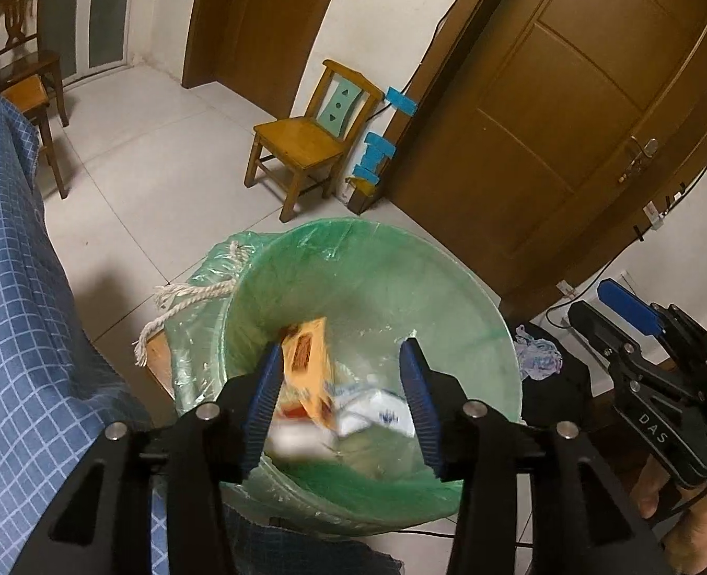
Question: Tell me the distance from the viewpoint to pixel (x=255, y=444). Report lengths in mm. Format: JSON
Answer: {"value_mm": 79}

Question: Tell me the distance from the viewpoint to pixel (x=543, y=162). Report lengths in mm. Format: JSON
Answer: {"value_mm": 1005}

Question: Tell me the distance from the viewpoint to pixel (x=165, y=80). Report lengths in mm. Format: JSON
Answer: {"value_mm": 1527}

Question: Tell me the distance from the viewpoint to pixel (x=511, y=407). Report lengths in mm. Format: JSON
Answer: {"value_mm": 230}

